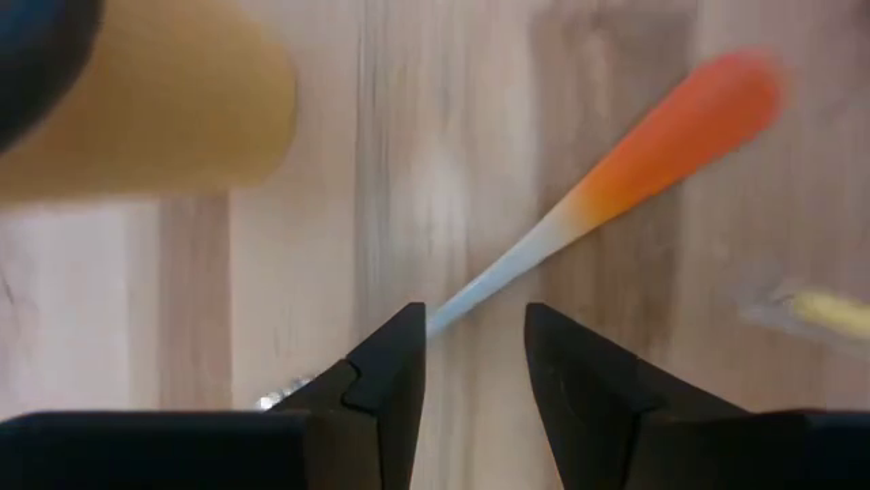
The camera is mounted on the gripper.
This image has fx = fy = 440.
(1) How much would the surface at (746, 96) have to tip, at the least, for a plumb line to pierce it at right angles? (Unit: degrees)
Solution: ~11°
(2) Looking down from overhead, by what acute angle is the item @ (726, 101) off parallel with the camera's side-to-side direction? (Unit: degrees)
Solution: ~37°
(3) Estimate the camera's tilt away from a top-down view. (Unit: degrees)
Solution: ~16°
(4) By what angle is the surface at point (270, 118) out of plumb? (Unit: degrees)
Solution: ~3°
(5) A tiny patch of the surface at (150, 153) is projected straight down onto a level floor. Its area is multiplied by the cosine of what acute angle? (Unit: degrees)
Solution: ~83°
